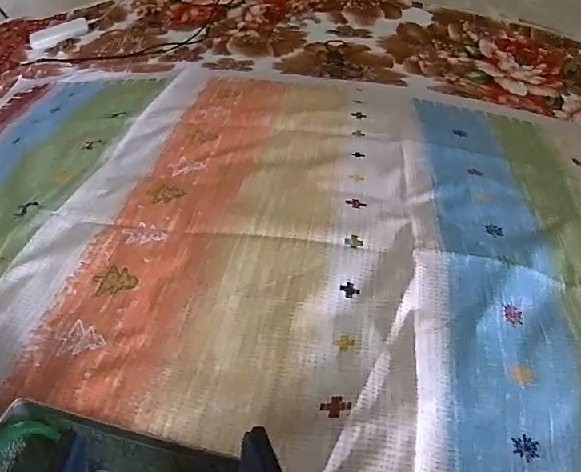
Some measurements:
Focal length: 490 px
Let me know how far beyond the spot at (190, 163) the spot at (408, 91) sits along the viewing direction. Tell me briefly. Answer: Around 208mm, I think.
what depth is the spot at (277, 150) at
Tell me briefly. Answer: Looks like 568mm.
Camera-to-spot at (356, 271) range? Tell me briefly. Answer: The depth is 402mm.
Measure how far the spot at (47, 141) and the spot at (410, 397) are from each other. Tell me briefly. Answer: Estimated: 555mm.
